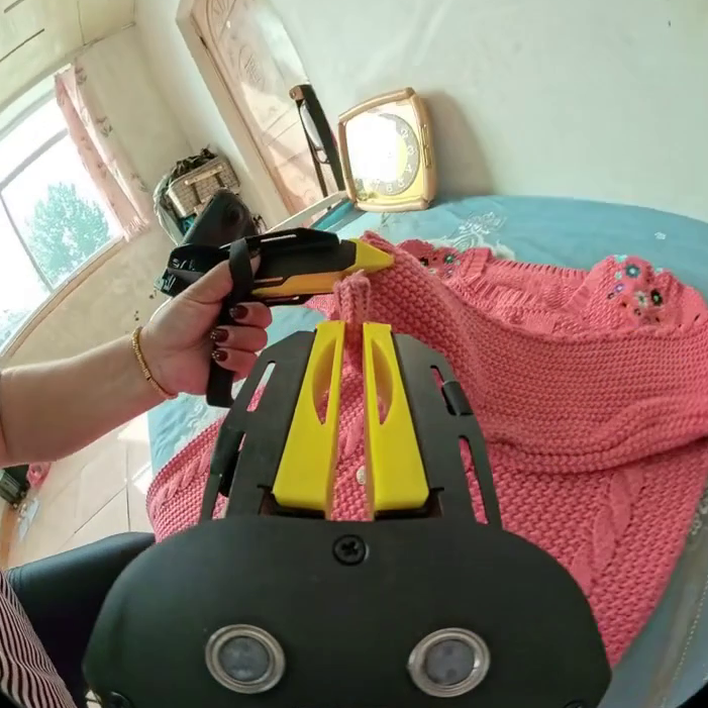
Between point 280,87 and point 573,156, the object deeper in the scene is point 280,87.
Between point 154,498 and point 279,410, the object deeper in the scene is point 154,498.
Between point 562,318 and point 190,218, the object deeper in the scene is point 190,218.
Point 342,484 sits 25.4 cm from the camera.
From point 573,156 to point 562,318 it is 50.1 cm.
